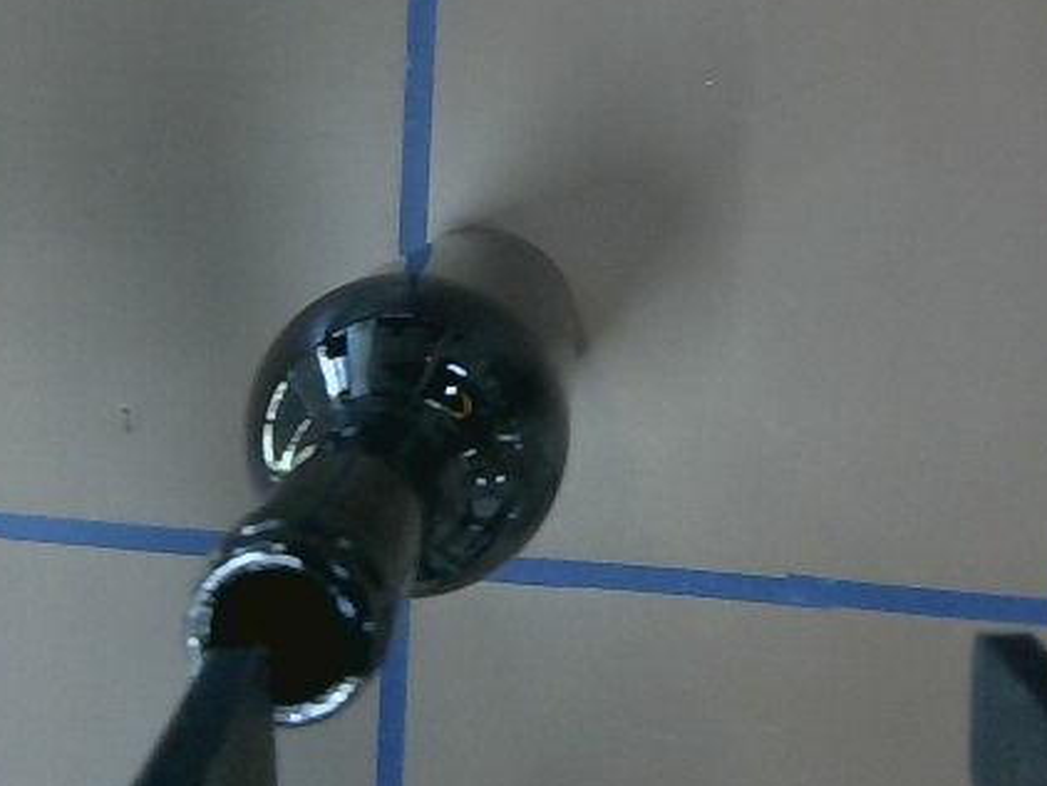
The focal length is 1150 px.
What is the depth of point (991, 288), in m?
0.39
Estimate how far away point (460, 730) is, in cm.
41.9
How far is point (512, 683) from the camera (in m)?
0.41
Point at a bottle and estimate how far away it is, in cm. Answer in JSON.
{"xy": [405, 405], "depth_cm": 23.3}
